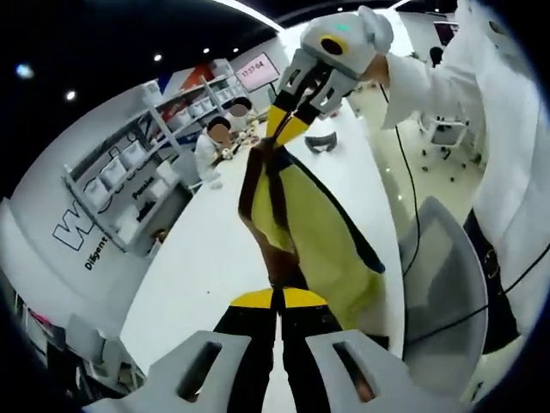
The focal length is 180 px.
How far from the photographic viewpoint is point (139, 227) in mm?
1616

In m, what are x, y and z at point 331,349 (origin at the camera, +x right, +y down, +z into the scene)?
(0.018, 0.050, 0.047)

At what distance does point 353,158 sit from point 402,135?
1987 mm

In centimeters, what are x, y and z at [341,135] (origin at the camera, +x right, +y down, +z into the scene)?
(35.2, -39.6, 93.2)

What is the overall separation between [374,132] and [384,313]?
266.5 centimetres

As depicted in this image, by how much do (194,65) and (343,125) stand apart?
450.9 cm

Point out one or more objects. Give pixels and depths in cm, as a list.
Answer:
- white table (214, 266): 62.8 cm

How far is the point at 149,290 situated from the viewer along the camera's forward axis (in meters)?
0.678

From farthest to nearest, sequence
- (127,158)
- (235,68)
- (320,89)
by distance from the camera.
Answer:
(235,68) → (127,158) → (320,89)

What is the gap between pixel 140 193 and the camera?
2.177m

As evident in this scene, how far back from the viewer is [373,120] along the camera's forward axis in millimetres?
2585

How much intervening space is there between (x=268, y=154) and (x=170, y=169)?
2.531m

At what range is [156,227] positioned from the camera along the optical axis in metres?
2.222

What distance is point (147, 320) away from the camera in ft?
1.745

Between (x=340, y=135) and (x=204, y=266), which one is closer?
(x=204, y=266)

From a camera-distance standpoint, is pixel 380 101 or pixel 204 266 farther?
pixel 380 101

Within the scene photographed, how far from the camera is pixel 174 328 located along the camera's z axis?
0.467 meters

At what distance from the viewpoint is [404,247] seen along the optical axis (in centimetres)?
37.7
